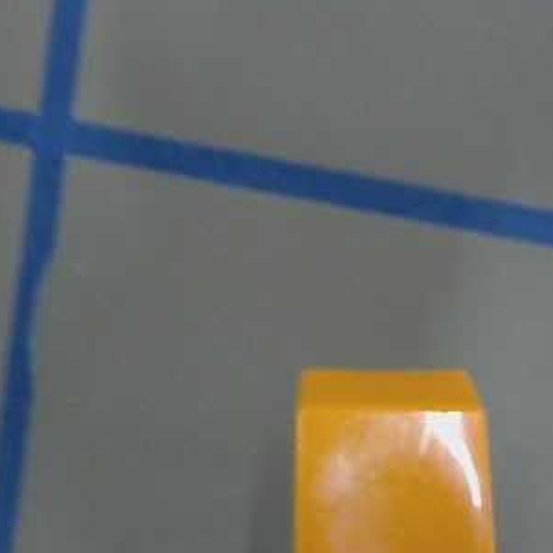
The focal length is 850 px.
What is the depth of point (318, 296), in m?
0.250
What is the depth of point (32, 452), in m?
0.260
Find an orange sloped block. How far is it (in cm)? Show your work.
Pixel: (395, 530)
Edge pixels: (296, 499), (491, 499)
Span in pixels = 491 − 296 = 195 px
Real span ≈ 3.1 cm
Distance = focal length × real span ÷ span in pixels = 850 × 3.1 ÷ 195 = 13.5 cm
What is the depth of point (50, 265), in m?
0.254
